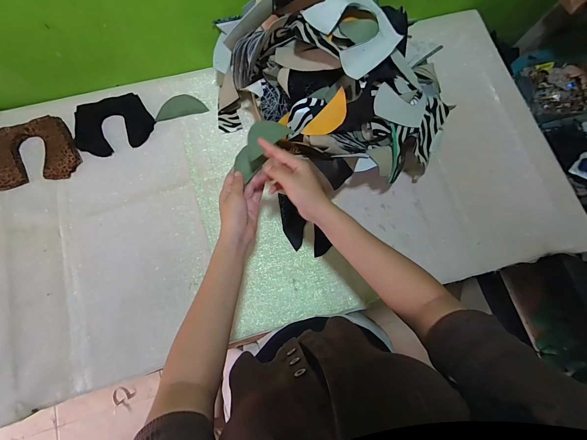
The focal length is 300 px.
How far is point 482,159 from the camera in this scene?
2.168ft

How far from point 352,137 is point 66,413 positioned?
1417mm

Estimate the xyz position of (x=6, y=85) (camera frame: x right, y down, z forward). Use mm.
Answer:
(-572, -268, 551)

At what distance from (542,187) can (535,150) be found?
81 mm

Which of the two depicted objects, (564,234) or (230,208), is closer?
(230,208)

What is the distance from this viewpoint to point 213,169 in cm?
62.6

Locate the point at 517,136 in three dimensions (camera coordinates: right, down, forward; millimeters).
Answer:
(483, -183, 662)

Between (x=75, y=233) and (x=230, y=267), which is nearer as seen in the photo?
(x=230, y=267)

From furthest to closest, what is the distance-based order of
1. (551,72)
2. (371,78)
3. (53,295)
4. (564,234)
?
(551,72) > (564,234) > (53,295) > (371,78)

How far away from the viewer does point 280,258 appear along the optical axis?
1.975ft

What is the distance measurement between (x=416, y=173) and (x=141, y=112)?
0.605 meters

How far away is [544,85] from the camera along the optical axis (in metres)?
0.785

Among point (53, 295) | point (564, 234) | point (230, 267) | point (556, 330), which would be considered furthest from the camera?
point (556, 330)

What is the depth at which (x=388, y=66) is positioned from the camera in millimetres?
495

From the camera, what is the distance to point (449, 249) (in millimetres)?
625

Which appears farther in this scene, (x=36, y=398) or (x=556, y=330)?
(x=556, y=330)

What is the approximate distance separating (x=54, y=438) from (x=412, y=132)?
1555 millimetres

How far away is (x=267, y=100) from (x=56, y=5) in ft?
1.225

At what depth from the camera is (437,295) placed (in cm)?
40.2

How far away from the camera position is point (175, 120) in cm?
63.8

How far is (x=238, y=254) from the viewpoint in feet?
1.435

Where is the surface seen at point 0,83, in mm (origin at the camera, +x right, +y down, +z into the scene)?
(-574, -269, 542)

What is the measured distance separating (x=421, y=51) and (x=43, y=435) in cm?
169.8
